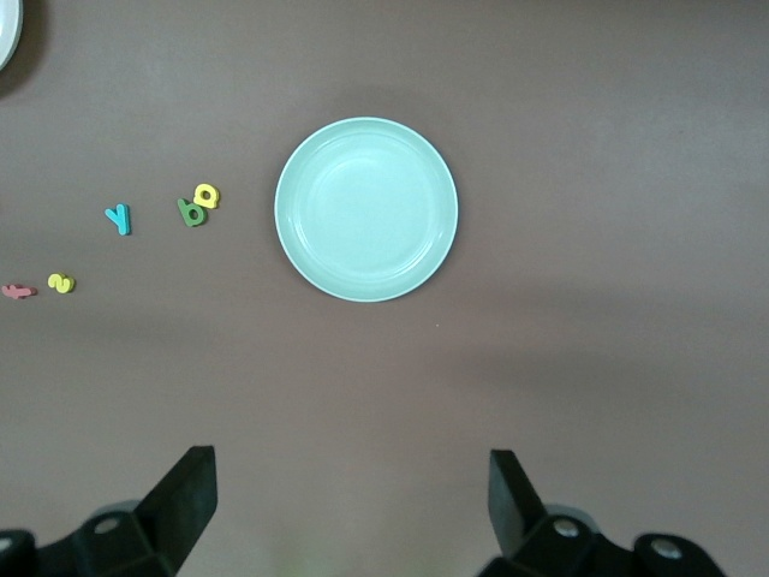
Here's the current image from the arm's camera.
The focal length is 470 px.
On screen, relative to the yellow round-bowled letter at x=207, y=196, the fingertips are lower.
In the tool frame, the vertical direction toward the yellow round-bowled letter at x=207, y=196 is up.
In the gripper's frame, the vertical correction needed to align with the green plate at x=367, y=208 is 4.3 in up.
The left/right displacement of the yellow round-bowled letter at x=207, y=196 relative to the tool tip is 7.5 in left.
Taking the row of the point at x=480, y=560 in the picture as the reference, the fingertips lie above it.
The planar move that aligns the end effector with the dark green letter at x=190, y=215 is 8.3 in left and 4.0 in up.
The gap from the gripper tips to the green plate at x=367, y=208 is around 15.2 in.
